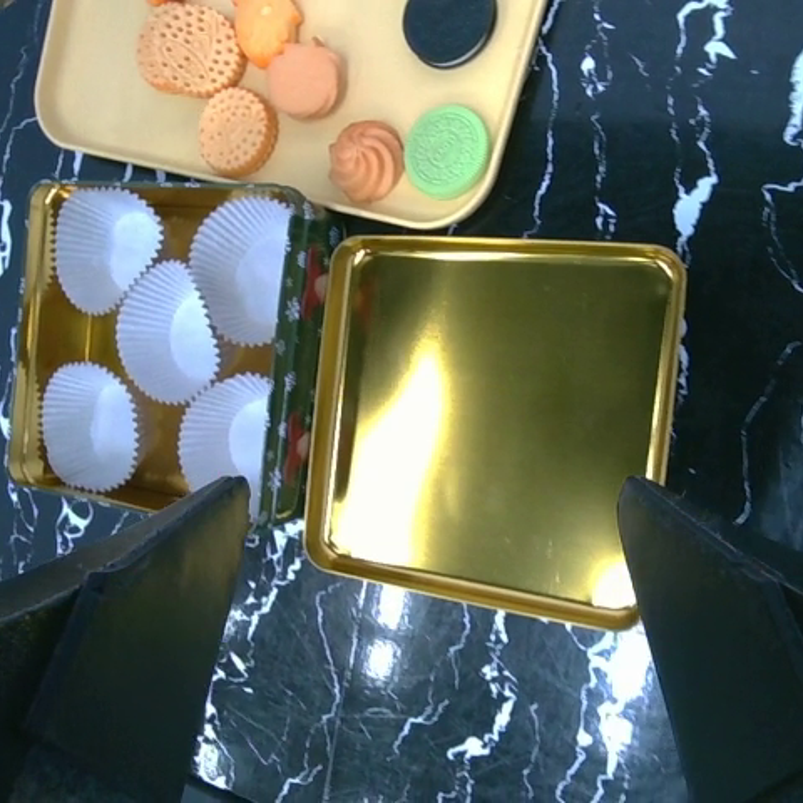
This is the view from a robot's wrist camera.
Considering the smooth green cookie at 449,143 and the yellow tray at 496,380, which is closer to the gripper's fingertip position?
the yellow tray
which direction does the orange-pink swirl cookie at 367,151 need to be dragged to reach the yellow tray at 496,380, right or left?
right
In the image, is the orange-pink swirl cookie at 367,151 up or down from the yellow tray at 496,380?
up
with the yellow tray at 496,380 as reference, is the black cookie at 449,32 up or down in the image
up
